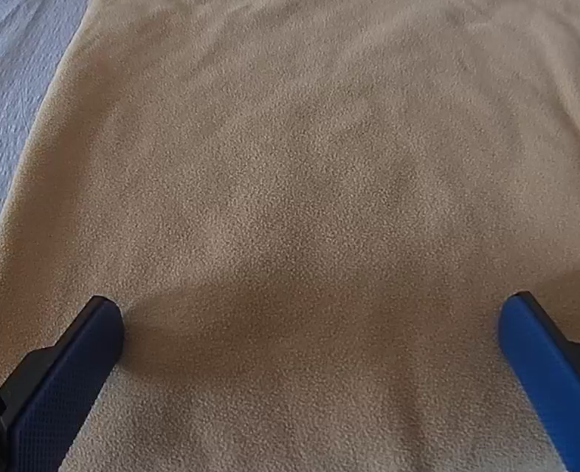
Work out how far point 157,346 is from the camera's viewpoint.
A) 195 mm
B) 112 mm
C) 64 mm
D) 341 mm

B)

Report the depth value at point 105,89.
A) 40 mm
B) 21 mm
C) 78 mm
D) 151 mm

D)

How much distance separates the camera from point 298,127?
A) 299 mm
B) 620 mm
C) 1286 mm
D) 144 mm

D)

